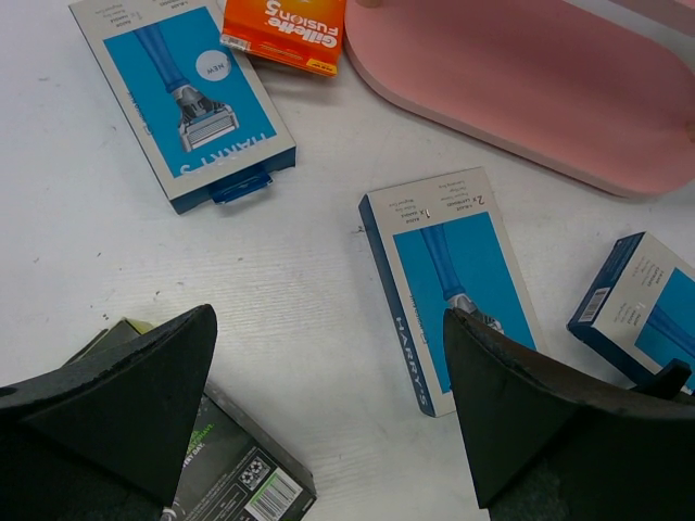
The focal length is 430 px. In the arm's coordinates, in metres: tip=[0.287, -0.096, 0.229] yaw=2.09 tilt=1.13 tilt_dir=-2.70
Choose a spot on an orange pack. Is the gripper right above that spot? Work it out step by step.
Orange pack: at (298, 33)
Going straight down, the gripper lands at: (298, 344)
Error right in the picture ≈ -0.013 m
Error up in the picture ≈ 0.253 m
Picture right, in the arm's axes = (cos(yaw), sin(yaw)) = (cos(2.09), sin(2.09)) = (-0.496, 0.868)
Picture up, in the arm's axes = (-sin(yaw), cos(yaw)) = (-0.868, -0.496)
Move = error right · picture right + error up · picture up = -0.013 · (-0.496, 0.868) + 0.253 · (-0.868, -0.496) = (-0.213, -0.137) m
Goal = tip + move = (0.287, -0.096) + (-0.213, -0.137) = (0.074, -0.233) m
Distance to move = √((-0.213)² + (-0.137)²) = 0.253 m
Lined up (within 0.02 m)? 0.253 ≥ 0.02, so no
